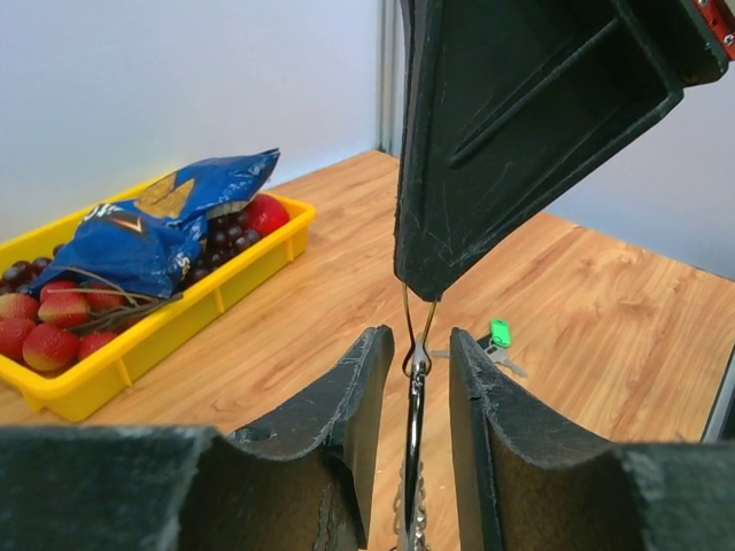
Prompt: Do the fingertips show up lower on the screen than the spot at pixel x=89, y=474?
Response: no

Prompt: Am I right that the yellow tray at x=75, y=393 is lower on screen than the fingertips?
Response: yes

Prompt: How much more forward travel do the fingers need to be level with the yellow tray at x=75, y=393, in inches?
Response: 4.1 inches

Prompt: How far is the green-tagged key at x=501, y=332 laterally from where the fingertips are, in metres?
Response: right by 0.093 metres

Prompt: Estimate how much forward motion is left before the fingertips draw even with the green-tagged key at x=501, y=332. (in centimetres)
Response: 23.1 centimetres

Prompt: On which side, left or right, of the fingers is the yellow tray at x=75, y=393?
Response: left

